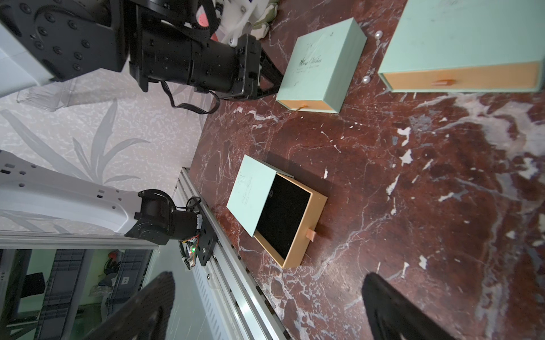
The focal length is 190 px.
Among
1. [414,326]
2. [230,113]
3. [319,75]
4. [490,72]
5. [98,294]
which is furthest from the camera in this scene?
[98,294]

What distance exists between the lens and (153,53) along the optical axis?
200 millimetres

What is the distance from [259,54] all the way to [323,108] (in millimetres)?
104

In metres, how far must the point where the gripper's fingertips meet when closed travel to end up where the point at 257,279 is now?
0.22

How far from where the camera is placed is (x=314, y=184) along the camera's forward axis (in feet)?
0.81

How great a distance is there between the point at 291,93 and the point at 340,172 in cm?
12.3

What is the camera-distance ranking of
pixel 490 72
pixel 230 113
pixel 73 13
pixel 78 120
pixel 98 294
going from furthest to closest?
1. pixel 98 294
2. pixel 78 120
3. pixel 230 113
4. pixel 73 13
5. pixel 490 72

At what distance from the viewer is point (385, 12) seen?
22.3 cm

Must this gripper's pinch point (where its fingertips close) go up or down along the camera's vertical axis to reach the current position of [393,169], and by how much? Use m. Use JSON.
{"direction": "up", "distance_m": 0.052}

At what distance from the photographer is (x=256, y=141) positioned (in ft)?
1.23

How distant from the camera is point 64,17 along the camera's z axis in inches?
6.12

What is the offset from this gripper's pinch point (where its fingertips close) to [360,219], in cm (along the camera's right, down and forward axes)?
(9.4, -0.5, 9.8)

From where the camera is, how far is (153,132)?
2.131 feet

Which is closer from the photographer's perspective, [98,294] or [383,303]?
[383,303]

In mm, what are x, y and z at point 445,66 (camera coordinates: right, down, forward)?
(128, -70, 137)

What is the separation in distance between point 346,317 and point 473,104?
0.20 metres

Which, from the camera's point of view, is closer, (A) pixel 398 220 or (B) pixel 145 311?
(B) pixel 145 311

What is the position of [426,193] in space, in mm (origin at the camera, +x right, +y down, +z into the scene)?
(132, 18, 158)

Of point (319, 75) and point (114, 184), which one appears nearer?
point (319, 75)

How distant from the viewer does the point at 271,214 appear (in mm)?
267

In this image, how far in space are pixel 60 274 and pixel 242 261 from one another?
2.16 m

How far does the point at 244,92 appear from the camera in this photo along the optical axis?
23.8 cm

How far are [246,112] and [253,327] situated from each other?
366mm

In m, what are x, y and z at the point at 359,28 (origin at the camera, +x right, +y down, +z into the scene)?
(0.108, -0.154, 0.221)

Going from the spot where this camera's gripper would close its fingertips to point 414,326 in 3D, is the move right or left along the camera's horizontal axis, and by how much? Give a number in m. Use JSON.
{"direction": "right", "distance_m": 0.048}

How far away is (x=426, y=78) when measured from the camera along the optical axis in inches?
6.07

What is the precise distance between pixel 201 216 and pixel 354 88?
0.40 m
